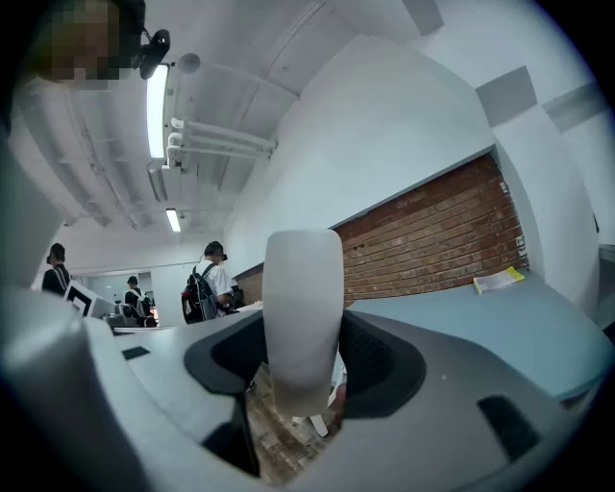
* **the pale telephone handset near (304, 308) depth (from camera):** 8.2 cm.
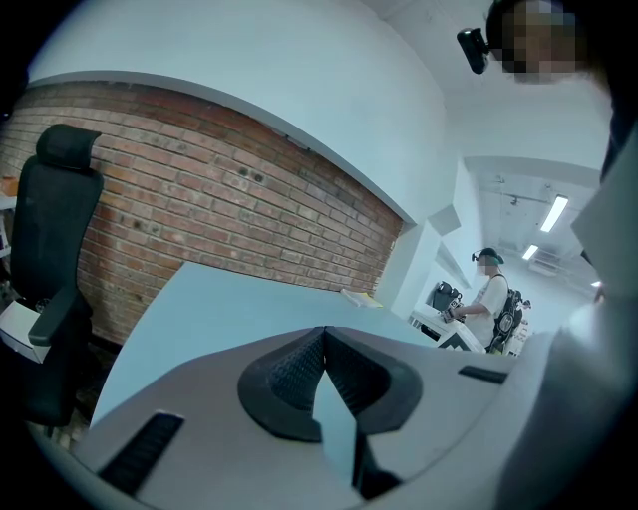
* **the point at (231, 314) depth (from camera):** 38.7 cm.
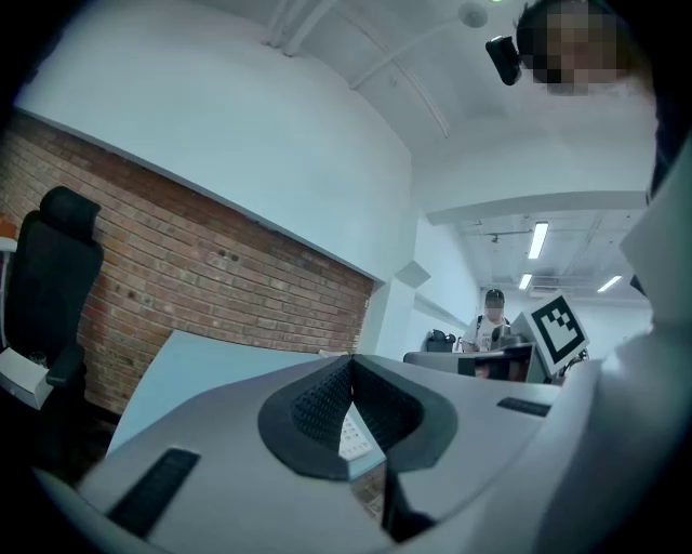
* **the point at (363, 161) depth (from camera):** 117.8 cm.
